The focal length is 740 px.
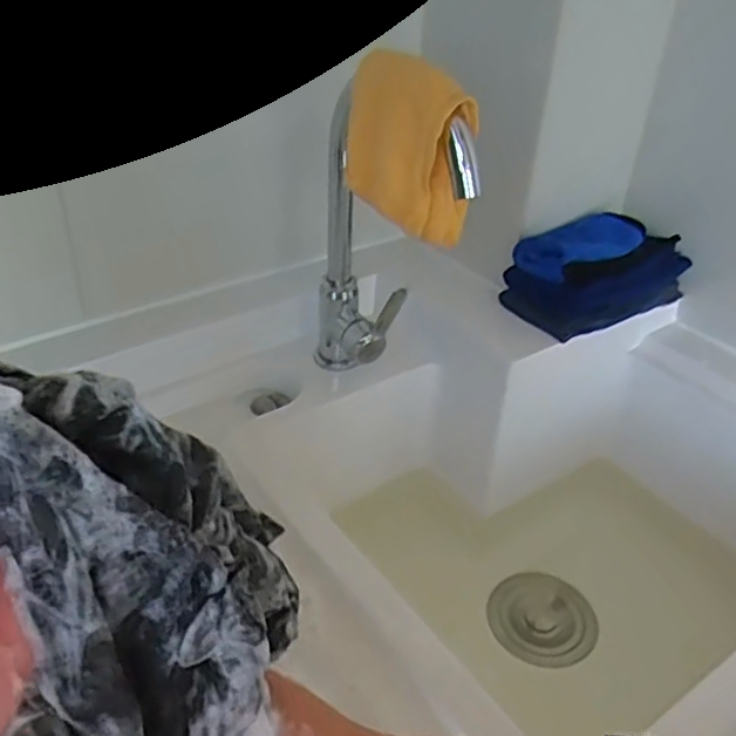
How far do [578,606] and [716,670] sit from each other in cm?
20.1

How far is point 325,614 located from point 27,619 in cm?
34.9

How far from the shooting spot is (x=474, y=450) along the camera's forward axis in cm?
79.4

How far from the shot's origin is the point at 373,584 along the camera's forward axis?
1.791 ft

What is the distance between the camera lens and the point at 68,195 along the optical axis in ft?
2.171

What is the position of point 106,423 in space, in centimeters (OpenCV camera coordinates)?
(-8.9, 1.9, 25.1)

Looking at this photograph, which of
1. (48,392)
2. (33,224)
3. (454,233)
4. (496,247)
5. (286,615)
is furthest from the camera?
(496,247)

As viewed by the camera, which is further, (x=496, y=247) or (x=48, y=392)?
(x=496, y=247)

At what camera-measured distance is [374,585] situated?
0.544 metres

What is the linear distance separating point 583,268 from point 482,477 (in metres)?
0.244

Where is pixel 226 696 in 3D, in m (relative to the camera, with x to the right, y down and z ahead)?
(-0.054, 0.125, 0.279)

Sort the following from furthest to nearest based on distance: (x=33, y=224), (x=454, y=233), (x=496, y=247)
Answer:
1. (x=496, y=247)
2. (x=33, y=224)
3. (x=454, y=233)

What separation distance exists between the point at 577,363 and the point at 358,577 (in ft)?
1.554

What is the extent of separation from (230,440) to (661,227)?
1.808 ft

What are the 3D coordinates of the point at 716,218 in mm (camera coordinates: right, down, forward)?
(368, -158, 776)

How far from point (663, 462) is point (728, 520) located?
9.4 centimetres

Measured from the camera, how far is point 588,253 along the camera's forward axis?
74.5cm

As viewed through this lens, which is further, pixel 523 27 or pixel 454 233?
pixel 523 27

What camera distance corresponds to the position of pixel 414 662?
0.499m

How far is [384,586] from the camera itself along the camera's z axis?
21.28 inches

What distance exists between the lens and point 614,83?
77.7 cm

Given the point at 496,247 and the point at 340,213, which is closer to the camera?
the point at 340,213

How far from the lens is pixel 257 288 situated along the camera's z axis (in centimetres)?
81.6
